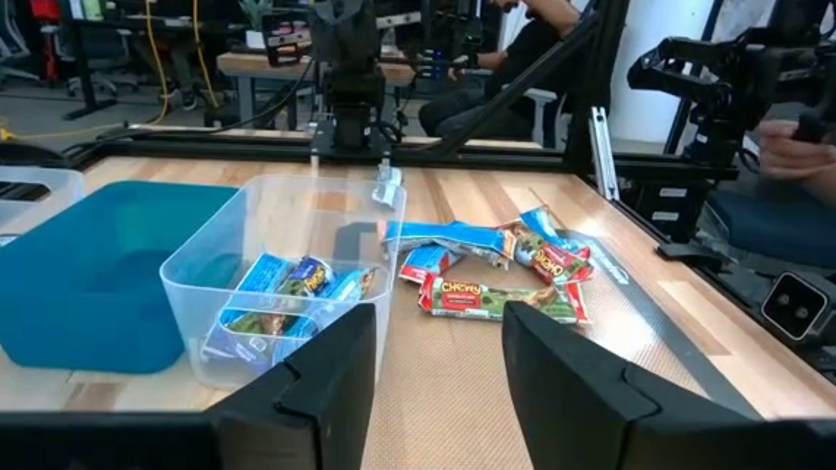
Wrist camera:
From the hand's current position, the teal tub at x=103, y=274 is to the left.
